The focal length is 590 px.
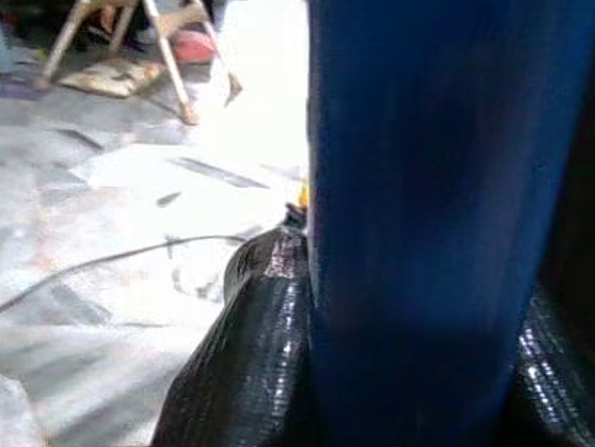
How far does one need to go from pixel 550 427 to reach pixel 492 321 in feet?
0.041

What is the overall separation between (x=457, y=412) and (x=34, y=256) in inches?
59.85

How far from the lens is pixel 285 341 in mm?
63

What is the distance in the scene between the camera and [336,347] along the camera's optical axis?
58mm

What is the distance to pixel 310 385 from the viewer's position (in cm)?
6.2

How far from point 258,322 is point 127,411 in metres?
1.110

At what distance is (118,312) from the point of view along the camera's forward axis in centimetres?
130.6

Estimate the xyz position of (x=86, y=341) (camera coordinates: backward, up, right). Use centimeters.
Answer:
(-121.9, -23.7, -42.3)

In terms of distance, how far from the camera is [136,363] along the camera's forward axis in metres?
1.184

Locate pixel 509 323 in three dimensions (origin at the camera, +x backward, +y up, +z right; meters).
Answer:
(-0.055, -0.010, 0.020)

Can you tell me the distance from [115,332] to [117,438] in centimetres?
26.7

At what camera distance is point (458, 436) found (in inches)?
2.34

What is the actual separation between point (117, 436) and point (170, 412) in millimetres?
1075

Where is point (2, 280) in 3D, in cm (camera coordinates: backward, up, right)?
(-135.1, -12.6, -65.3)

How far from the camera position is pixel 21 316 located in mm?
1259

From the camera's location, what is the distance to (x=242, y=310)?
68mm

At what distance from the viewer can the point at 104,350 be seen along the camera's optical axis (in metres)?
1.205
